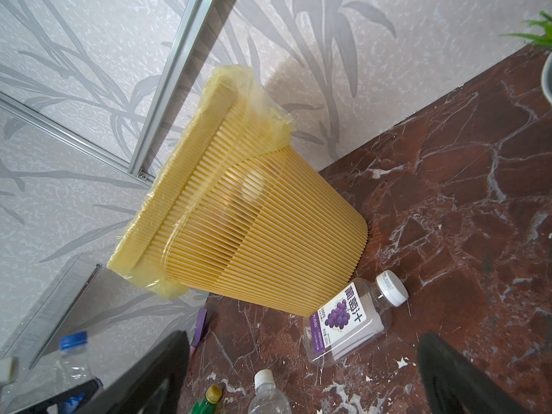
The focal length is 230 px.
Q1. From the tips of the fingers, how far is it to the grape-label bottle at [353, 318]? Tell me briefly.
A1. Roughly 23.3cm.

